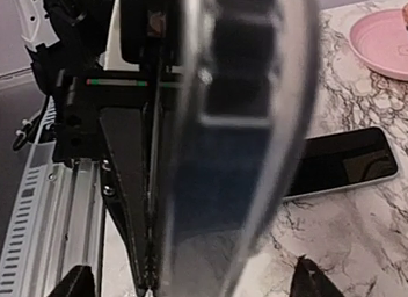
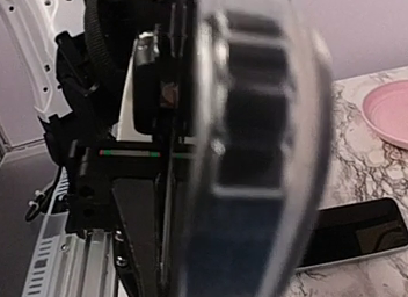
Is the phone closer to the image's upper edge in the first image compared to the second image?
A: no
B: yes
B
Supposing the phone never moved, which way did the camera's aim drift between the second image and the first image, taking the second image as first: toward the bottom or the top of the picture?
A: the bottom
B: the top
A
